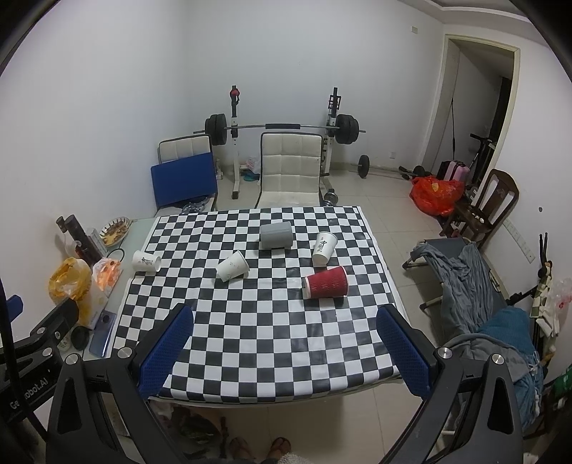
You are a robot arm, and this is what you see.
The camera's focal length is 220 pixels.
> depth from camera for the checkered table at (250, 343)
Use mm. Tell me briefly.
496 millimetres.
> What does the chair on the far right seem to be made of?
The chair seems to be made of dark wood.
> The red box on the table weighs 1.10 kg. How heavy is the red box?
The red box weighs 1.10 kg.
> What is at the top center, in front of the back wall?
A barbell on a rack.
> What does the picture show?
A robot's gripper faces a black-and-white checkered table with a few small boxes on it, in a room with chairs, a barbell on a rack and an open doorway.
> How far are the checkered table at (250, 343) and the surface at (268, 276) from each other? Use mm. Tell me briefly.
It comes to 207 millimetres.
